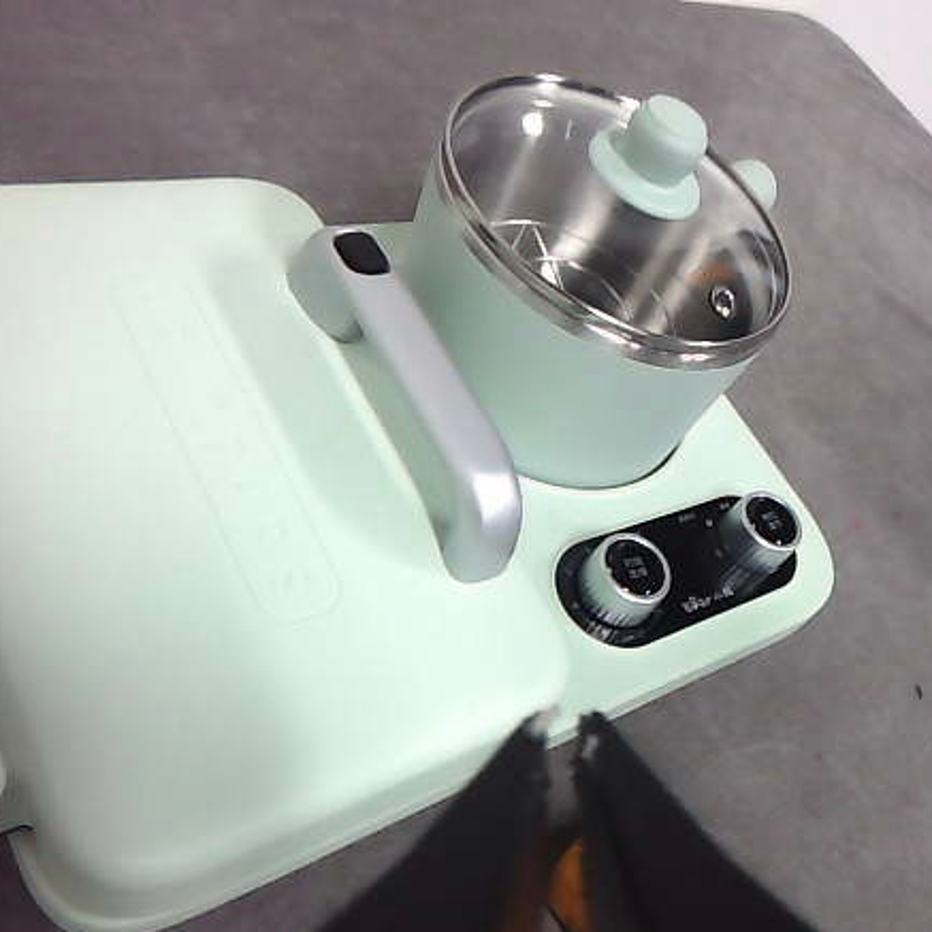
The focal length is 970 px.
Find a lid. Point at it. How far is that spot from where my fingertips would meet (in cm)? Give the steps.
Where the fingertips would meet: pixel (571, 745), depth: about 12.3 cm
Lid: pixel (598, 201), depth: about 38.8 cm
Forward = object depth - fingertip depth = 38.8 - 12.3 = 26.5 cm
Right of the fingertips: about 1.3 cm
Down from the fingertips: about -15.4 cm
Total distance = sqrt(forward^2 + right^2 + down^2) = sqrt(26.5^2 + 1.3^2 + (-15.4)^2) = 30.7 cm
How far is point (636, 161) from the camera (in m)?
0.367
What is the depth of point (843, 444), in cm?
61.5
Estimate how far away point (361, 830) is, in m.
0.299
